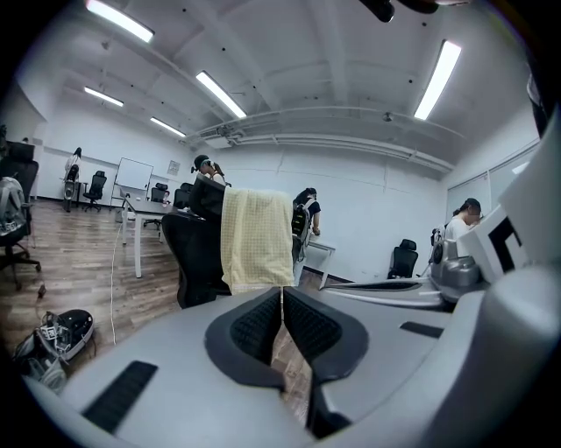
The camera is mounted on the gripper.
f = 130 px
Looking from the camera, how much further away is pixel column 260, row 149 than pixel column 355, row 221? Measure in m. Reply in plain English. Pixel column 260, row 149 is 1.02m farther back.
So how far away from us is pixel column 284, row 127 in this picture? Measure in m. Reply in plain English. Somewhere near 2.91m.
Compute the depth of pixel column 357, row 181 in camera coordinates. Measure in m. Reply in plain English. Close to 2.48m.
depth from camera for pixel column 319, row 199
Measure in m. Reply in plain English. About 2.76m from the camera.
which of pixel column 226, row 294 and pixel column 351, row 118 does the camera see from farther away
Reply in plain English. It's pixel column 351, row 118.
